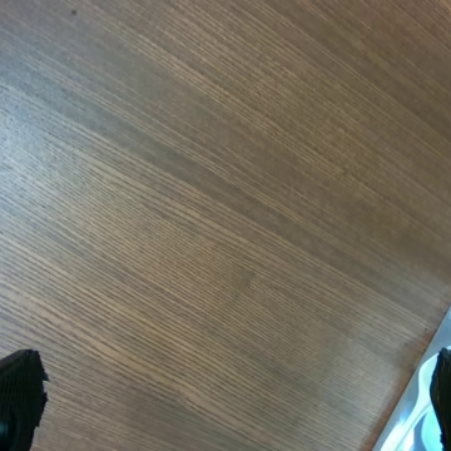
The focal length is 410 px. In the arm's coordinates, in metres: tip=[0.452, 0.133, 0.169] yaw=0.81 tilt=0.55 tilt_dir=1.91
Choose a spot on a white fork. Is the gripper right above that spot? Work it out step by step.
White fork: pixel (402, 431)
Going straight down, the gripper lands at: (165, 284)
Gap right in the picture ≈ 0.185 m
Gap up in the picture ≈ -0.118 m
Picture right, in the arm's axes = (cos(yaw), sin(yaw)) = (cos(0.81), sin(0.81)) = (0.689, 0.724)
Picture up, in the arm's axes = (-sin(yaw), cos(yaw)) = (-0.724, 0.689)
Move = gap right * picture right + gap up * picture up = 0.185 * (0.689, 0.724) + (-0.118) * (-0.724, 0.689) = (0.213, 0.053) m
Target = tip + move = (0.452, 0.133) + (0.213, 0.053) = (0.665, 0.186) m
Length of the move = sqrt(0.213^2 + 0.053^2) = 0.219 m
Lined up (within 0.02 m)? 0.219 >= 0.02, so no
